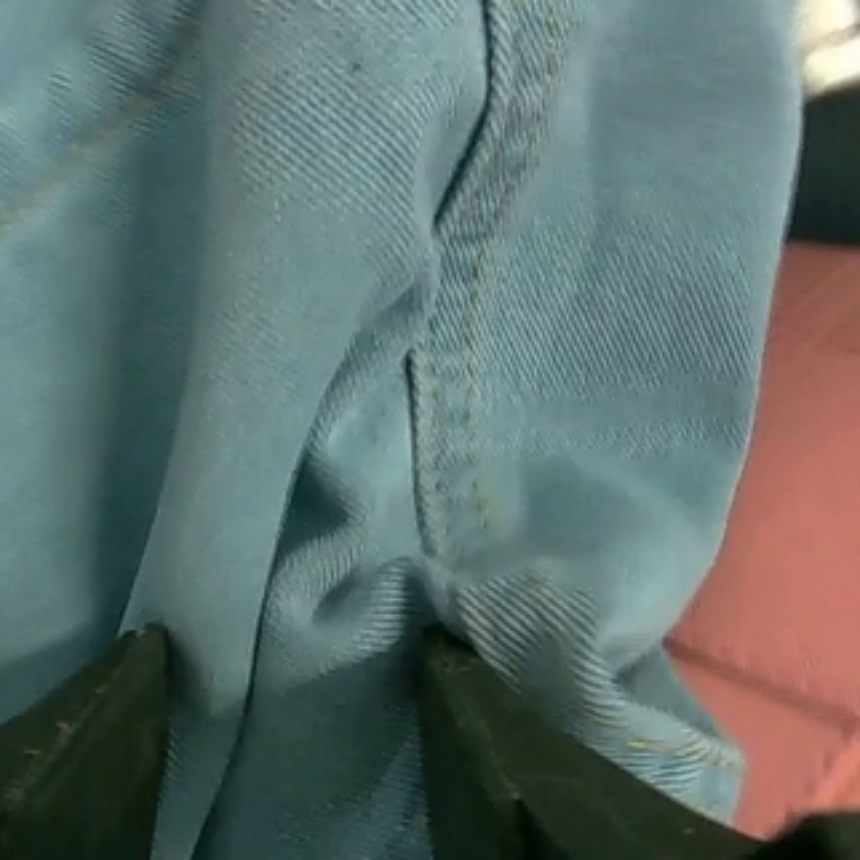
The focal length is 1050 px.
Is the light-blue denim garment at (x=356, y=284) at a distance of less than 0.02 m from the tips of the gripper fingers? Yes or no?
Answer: No.
